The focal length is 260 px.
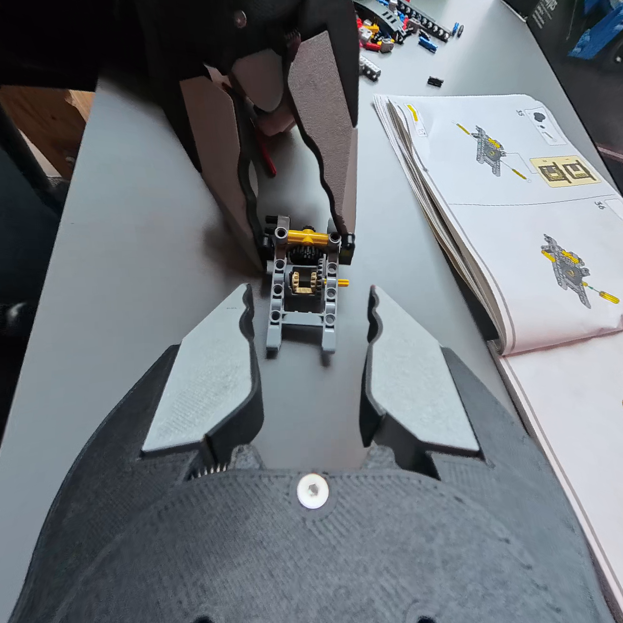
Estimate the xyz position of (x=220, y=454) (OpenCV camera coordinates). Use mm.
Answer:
(-23, 36, 65)

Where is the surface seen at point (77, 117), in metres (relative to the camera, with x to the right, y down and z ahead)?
(-0.644, -0.532, 0.718)

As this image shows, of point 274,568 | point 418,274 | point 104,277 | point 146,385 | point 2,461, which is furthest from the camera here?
point 418,274

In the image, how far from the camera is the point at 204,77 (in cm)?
12.7

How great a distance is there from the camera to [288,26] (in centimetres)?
12.4

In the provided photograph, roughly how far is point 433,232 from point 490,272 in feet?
0.176

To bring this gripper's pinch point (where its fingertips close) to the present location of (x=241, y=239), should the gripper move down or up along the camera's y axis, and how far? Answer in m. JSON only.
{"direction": "up", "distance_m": 0.030}

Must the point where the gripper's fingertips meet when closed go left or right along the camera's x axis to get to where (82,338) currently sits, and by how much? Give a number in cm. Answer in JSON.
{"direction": "left", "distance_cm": 12.8}

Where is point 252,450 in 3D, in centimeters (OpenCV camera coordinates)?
(-1.3, 3.1, 5.9)

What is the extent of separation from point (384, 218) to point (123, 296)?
0.621 feet

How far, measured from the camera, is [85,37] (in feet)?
0.713

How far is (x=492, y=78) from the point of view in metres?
0.301

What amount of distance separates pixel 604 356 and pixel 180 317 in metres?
0.285

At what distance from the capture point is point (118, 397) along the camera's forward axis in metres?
0.138

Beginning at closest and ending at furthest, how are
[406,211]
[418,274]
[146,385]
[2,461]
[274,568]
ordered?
[274,568], [146,385], [2,461], [418,274], [406,211]

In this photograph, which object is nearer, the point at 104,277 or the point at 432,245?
the point at 104,277

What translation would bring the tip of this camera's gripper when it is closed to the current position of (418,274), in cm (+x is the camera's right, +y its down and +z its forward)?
(7.9, -1.3, 3.9)

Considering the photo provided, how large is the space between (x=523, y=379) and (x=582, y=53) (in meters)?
0.393

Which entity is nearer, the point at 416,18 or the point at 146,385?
the point at 146,385

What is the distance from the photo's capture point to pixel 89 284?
0.517 ft

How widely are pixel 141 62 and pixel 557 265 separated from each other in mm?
382

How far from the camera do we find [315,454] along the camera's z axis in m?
0.141

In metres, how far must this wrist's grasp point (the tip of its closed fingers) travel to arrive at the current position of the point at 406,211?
0.119

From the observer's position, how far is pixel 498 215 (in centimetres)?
21.3

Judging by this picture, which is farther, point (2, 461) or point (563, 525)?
point (2, 461)

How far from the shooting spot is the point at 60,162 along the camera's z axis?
0.821 meters
